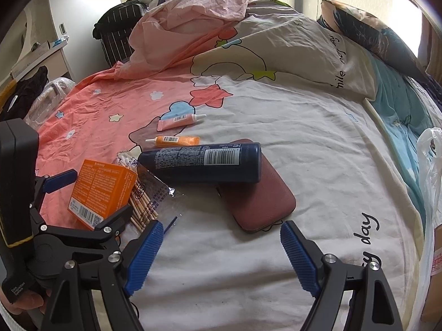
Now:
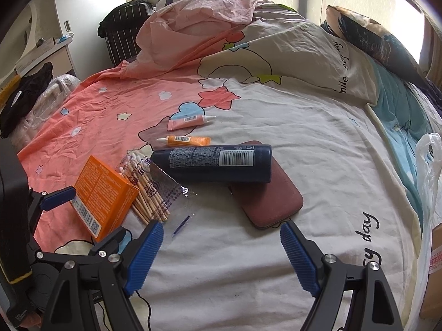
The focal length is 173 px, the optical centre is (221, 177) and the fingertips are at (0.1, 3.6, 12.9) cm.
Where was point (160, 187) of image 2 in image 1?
[147, 188]
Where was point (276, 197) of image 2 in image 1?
[267, 198]
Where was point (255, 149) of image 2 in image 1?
[241, 147]
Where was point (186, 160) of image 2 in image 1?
[171, 160]
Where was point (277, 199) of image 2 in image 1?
[267, 200]
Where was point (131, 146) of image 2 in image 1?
[121, 148]
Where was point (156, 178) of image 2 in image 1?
[144, 179]
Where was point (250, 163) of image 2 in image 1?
[236, 162]
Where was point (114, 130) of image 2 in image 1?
[106, 132]
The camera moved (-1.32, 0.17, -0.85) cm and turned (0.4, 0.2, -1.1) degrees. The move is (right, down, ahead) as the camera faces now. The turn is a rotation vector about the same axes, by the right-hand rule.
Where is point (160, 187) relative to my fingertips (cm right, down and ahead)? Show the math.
Same point in image 1: (147, 188)
Lens distortion: too large to triangulate
Estimated depth ~ 17.1 cm
Right of the camera ~ -6.3 cm
Down from the camera ~ 1.1 cm
From the fingertips = (right, down, depth) - fingertips = (-6.3, 1.1, 17.1) - (0.1, 3.6, 12.9) = (-6.4, -2.5, 4.2) cm
Would the fingertips close on that exact spot? no
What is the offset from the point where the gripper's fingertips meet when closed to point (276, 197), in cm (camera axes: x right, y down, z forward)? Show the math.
Same point in image 1: (267, 198)
Lens distortion: too large to triangulate
Estimated depth ~ 16.4 cm
Right of the camera ~ 5.4 cm
Down from the camera ~ 2.0 cm
From the fingertips = (right, down, depth) - fingertips = (5.4, 2.0, 16.4) - (0.1, 3.6, 12.9) = (5.3, -1.6, 3.5) cm
Would the fingertips close on that exact spot? no
